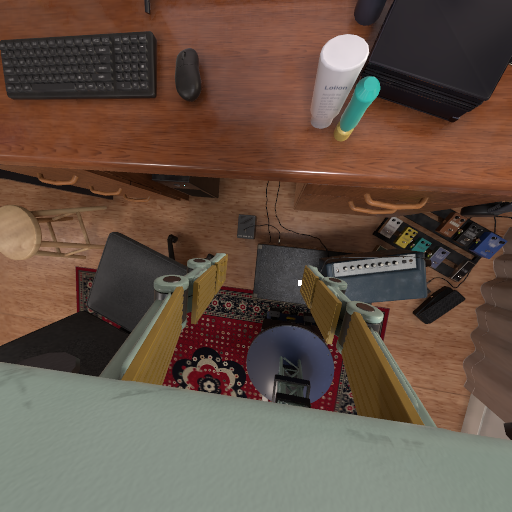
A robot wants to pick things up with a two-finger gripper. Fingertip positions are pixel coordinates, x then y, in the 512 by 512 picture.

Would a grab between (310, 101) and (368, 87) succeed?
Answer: No

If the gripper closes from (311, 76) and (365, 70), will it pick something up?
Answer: Yes

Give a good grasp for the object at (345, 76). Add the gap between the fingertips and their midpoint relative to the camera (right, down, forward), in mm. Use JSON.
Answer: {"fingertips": [[309, 77], [368, 65]], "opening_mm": 88, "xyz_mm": [130, -290, 302]}

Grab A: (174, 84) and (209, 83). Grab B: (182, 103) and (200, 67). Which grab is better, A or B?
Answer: A

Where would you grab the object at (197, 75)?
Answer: [[174, 86], [209, 85]]

